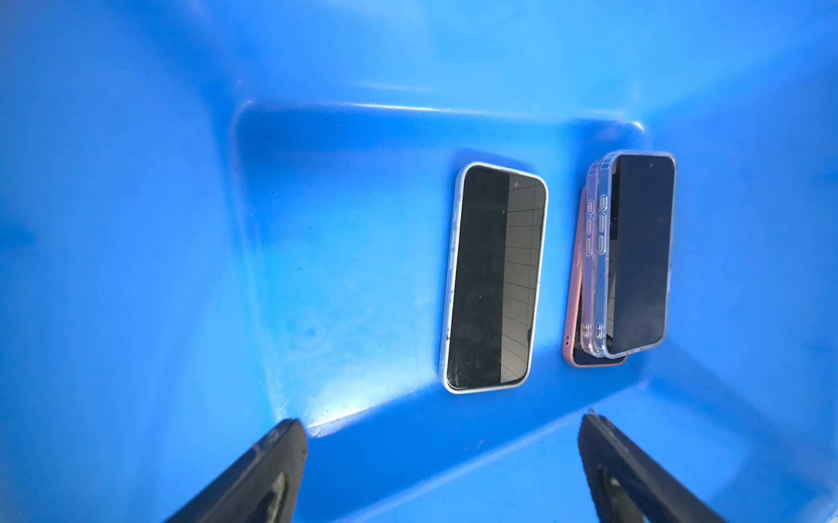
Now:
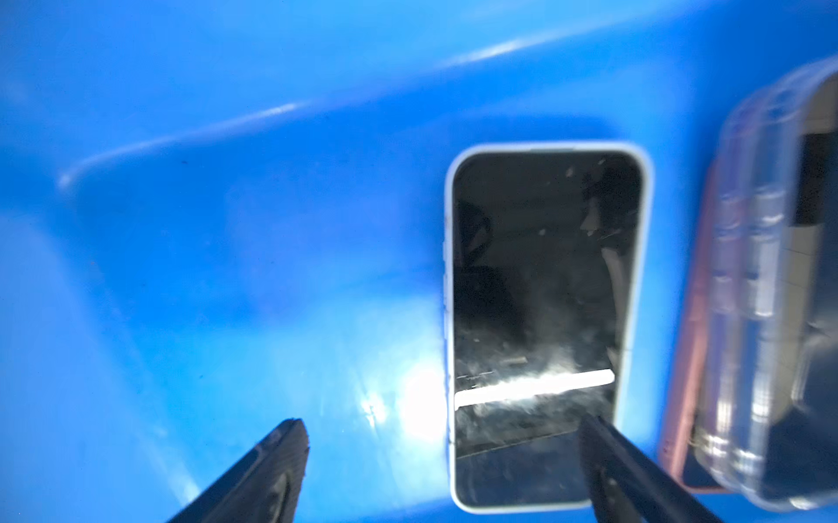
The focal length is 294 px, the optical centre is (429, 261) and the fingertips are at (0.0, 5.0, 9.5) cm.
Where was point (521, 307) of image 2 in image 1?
[491, 253]
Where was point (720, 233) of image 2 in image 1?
[589, 217]
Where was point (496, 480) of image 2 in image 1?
[470, 368]
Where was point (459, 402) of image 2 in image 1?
[454, 311]
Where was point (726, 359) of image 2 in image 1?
[592, 278]
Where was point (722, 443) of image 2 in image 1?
[592, 327]
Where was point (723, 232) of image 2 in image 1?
[590, 216]
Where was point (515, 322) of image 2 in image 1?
[488, 261]
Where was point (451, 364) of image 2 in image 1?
[453, 283]
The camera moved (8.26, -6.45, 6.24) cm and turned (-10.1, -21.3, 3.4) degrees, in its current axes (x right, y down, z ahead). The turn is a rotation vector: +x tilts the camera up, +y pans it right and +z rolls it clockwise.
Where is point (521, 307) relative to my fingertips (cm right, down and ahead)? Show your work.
Same point in image 1: (491, 253)
Lens distortion: small
With the camera's turn undone = (491, 253) rotated by (10.1, 21.3, -3.4) degrees = (623, 186)
Disparity in y = 186 - 307 = -121 px
Pixels from centre = 186 - 261 = -75 px
Depth = (focal length × move down - pixels from centre × move ahead) / disparity = (294 × (-6.45) - (-75) × 6.24) / (-121) = (-1896.3 - (-468)) / (-121) = -1428.3 / (-121) = 11.8 cm
Right of the camera = (x - centre x) × depth / focal length = (521 - 429) × 11.8 / 294 = 3.7 cm
Down from the camera = (y - centre y) × depth / focal length = (307 - 261) × 11.8 / 294 = 1.8 cm
Offset = (right, down, depth) - fingertips = (3.7, 1.8, 11.8) - (0.0, 5.0, 9.5) = (3.7, -3.2, 2.3) cm
Between the fingers? no
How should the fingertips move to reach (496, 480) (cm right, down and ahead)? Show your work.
Same point in image 1: (470, 368)
Lens distortion: small
With the camera's turn undone = (470, 368) rotated by (10.1, 21.3, -3.4) degrees = (594, 316)
Disparity in y = 316 - 480 = -164 px
Pixels from centre = 316 - 261 = 55 px
Depth = (focal length × move down - pixels from centre × move ahead) / disparity = (294 × (-6.45) - 55 × 6.24) / (-164) = (-1896.3 - 343.2) / (-164) = -2239.5 / (-164) = 13.7 cm
Right of the camera ≈ 3.1 cm
Down from the camera ≈ 9.6 cm
Offset = (right, down, depth) - fingertips = (3.1, 9.6, 13.7) - (0.0, 5.0, 9.5) = (3.1, 4.6, 4.2) cm
Between the fingers? no
